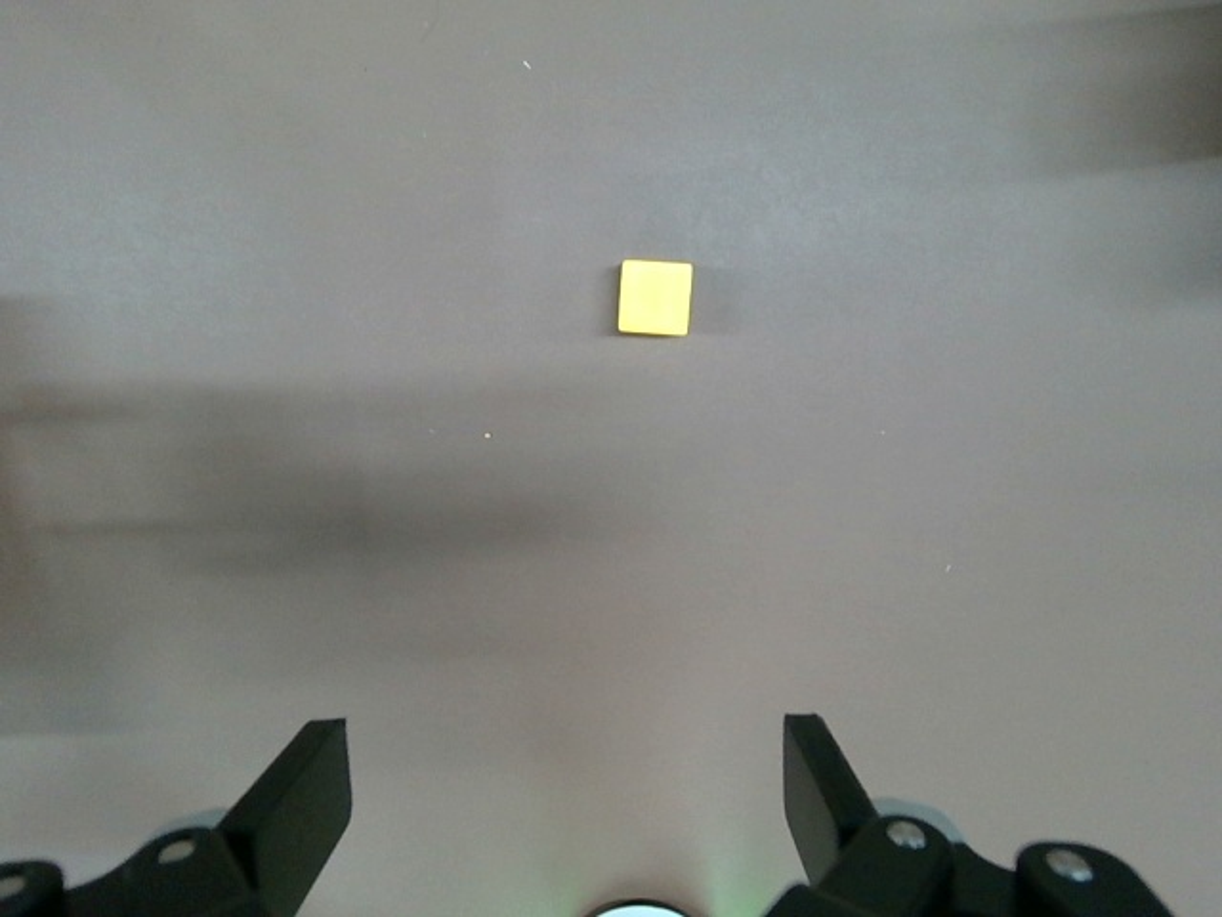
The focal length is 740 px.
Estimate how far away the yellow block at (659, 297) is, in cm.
53.2
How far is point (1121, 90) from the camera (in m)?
0.518
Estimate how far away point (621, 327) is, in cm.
54.3
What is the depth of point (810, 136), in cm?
53.3
